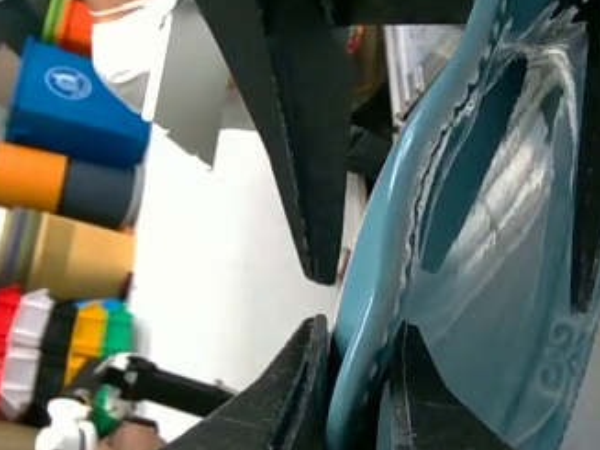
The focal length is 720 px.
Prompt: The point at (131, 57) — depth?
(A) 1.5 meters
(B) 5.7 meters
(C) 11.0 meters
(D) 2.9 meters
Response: (A)

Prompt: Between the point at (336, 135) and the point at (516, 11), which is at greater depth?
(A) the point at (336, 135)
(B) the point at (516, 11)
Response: (A)

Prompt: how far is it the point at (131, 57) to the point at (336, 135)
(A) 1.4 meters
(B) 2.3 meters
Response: (A)

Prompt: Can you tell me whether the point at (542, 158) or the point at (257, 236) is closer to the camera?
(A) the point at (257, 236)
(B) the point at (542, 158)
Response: (B)

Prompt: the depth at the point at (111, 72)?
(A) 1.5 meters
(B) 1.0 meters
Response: (A)

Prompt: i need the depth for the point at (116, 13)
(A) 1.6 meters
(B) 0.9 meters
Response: (A)

